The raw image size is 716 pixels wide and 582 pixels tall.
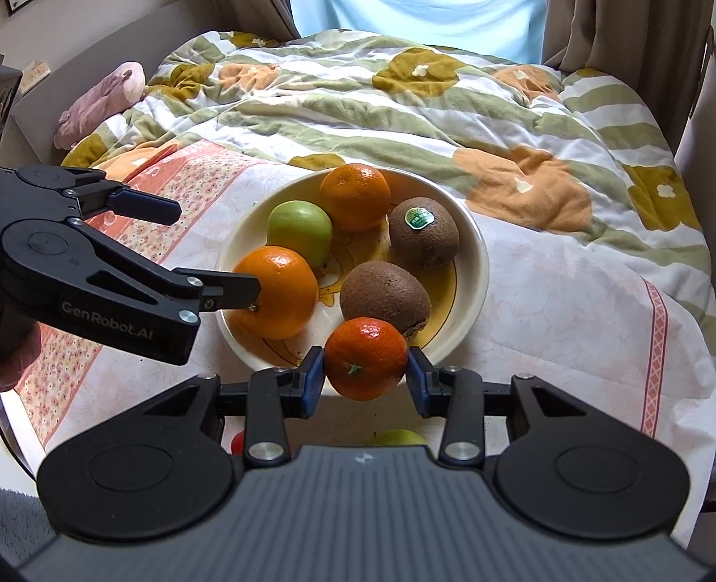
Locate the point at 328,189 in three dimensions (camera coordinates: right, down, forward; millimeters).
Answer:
(-26, -69, 255)

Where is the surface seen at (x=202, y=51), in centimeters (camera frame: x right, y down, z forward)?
(-65.1, -92.3, 101.7)

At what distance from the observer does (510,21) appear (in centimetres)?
92.1

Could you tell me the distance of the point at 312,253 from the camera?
0.238 metres

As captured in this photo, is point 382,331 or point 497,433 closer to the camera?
point 382,331

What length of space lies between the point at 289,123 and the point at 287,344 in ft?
2.327

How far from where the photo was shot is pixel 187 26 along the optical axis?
103.9 cm

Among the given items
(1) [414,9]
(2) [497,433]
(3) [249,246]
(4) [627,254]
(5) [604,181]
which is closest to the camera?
(2) [497,433]

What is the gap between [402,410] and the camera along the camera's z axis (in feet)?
0.661

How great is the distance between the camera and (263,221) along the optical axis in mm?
278

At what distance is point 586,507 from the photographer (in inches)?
1.35

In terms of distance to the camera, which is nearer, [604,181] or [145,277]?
[145,277]

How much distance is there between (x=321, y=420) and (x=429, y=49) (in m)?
1.016

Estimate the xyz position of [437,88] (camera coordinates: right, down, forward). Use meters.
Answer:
(0.185, -0.461, 0.708)

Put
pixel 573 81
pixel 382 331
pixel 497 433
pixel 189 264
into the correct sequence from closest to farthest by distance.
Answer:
1. pixel 382 331
2. pixel 497 433
3. pixel 189 264
4. pixel 573 81

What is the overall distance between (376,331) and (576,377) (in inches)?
6.55

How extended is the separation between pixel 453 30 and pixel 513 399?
146.7cm

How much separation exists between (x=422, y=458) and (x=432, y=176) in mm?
575

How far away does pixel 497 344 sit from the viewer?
21.9cm

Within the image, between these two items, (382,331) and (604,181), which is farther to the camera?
(604,181)

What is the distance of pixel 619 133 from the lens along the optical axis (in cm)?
61.4

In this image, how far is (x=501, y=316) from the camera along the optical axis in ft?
0.758

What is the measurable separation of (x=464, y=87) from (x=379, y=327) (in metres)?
0.752
